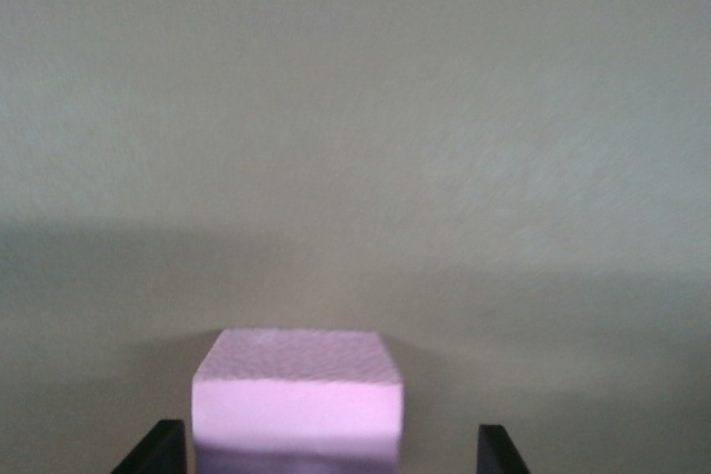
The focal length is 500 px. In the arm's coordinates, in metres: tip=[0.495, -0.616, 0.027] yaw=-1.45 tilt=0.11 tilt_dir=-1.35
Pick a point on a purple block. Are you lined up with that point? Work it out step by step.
Purple block: pixel (298, 407)
Where the gripper would land: (332, 450)
Gap right in the image ≈ -0.010 m
Gap up in the image ≈ 0.026 m
Image right, in the arm's axes = (cos(yaw), sin(yaw)) = (cos(-1.45), sin(-1.45)) = (0.121, -0.993)
Image up, in the arm's axes = (-sin(yaw), cos(yaw)) = (0.993, 0.121)
Move = gap right · image right + gap up · image up = -0.010 · (0.121, -0.993) + 0.026 · (0.993, 0.121) = (0.025, 0.013) m
New position = tip + move = (0.495, -0.616) + (0.025, 0.013) = (0.520, -0.603) m
Length of the move = √(0.025² + 0.013²) = 0.028 m
Lined up (within 0.02 m)? 0.028 ≥ 0.02, so no
